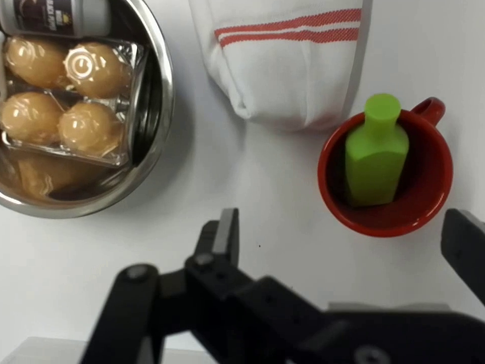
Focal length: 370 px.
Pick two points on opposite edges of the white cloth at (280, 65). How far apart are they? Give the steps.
True size ~ 13.5 cm
Edge pixels: (204, 65), (361, 65)
Apparent size = 361 - 204 = 157 px
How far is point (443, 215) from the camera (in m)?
0.337
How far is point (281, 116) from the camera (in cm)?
28.5
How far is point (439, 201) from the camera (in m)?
0.254
